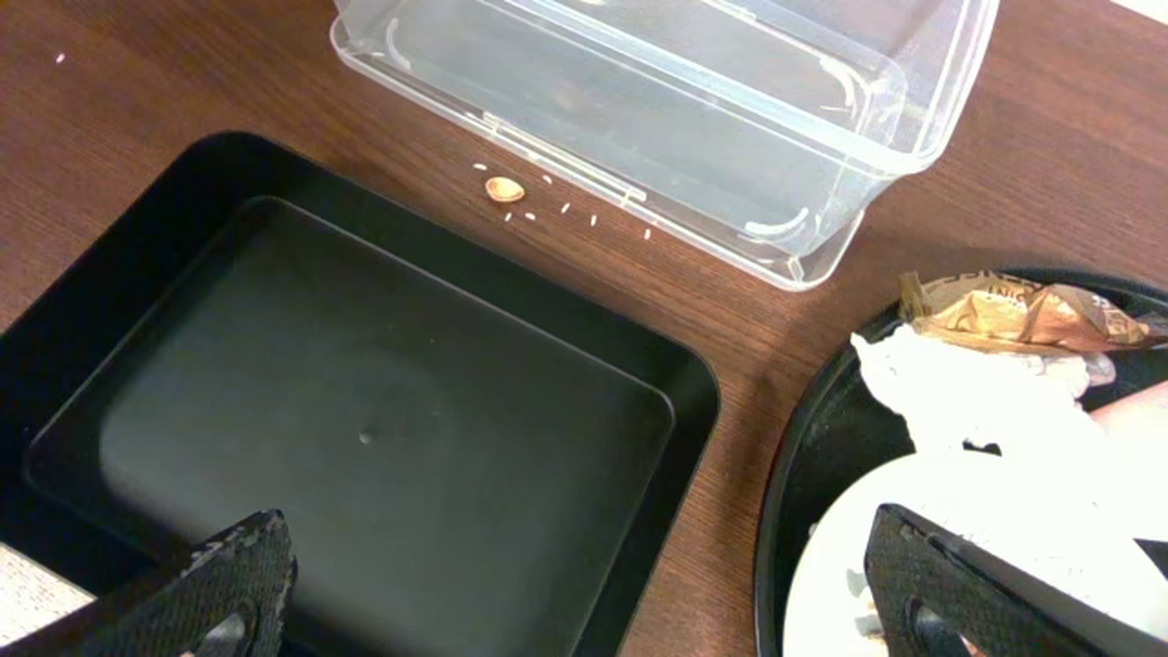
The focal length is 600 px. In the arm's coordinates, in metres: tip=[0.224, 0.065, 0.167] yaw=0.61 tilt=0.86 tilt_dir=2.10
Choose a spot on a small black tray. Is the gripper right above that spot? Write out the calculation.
Small black tray: pixel (845, 435)
Where the gripper would land: (545, 563)
Offset right in the image ≈ 0.146 m
Offset up in the image ≈ 0.059 m
Image right, in the arm's axes = (cos(yaw), sin(yaw)) = (cos(0.61), sin(0.61)) = (0.820, 0.573)
Image up, in the arm's axes = (-sin(yaw), cos(yaw)) = (-0.573, 0.820)
Move = offset right · image right + offset up · image up = 0.146 · (0.820, 0.573) + 0.059 · (-0.573, 0.820) = (0.086, 0.132) m
New position = tip + move = (0.224, 0.065) + (0.086, 0.132) = (0.310, 0.197) m
Distance to move = √(0.086² + 0.132²) = 0.158 m
Lined up (within 0.02 m)? 0.158 ≥ 0.02, so no
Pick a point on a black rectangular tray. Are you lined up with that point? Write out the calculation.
Black rectangular tray: pixel (285, 354)
Where the gripper would land: (545, 563)
Offset right in the image ≈ -0.126 m
Offset up in the image ≈ 0.090 m
Image right, in the arm's axes = (cos(yaw), sin(yaw)) = (cos(0.61), sin(0.61)) = (0.820, 0.573)
Image up, in the arm's axes = (-sin(yaw), cos(yaw)) = (-0.573, 0.820)
Move = offset right · image right + offset up · image up = -0.126 · (0.820, 0.573) + 0.090 · (-0.573, 0.820) = (-0.155, 0.002) m
New position = tip + move = (0.224, 0.065) + (-0.155, 0.002) = (0.069, 0.067) m
Distance to move = √((-0.155)² + 0.002²) = 0.155 m
Lined up (within 0.02 m)? 0.155 ≥ 0.02, so no
